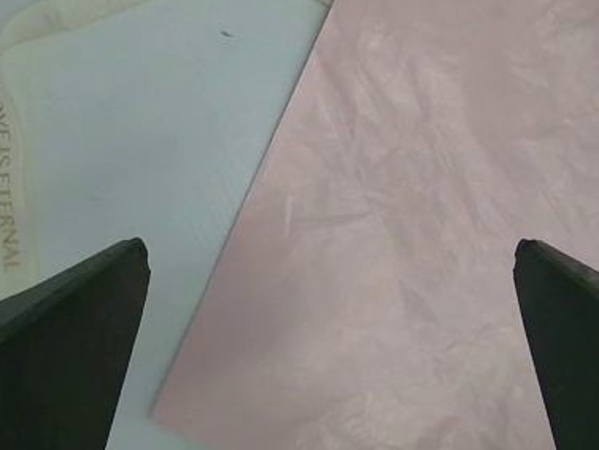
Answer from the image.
Depth to the spot at pixel (x=358, y=221), please.
1: 585 millimetres 2: 397 millimetres

2

Could you tell me how far apart the spot at pixel (x=301, y=75) and the spot at pixel (x=502, y=253) really are?
1: 335 millimetres 2: 174 millimetres

2

Has the spot at pixel (x=502, y=253) got more than 200 millimetres of space between it and the camera?
1: Yes 2: No

1

Estimate the camera's range to the spot at pixel (x=97, y=58).
1: 379 millimetres 2: 183 millimetres

1

What is the direct line distance between the spot at pixel (x=355, y=143) and the spot at pixel (x=100, y=51)?
1: 69 millimetres 2: 45 millimetres 3: 107 millimetres 4: 166 millimetres

4

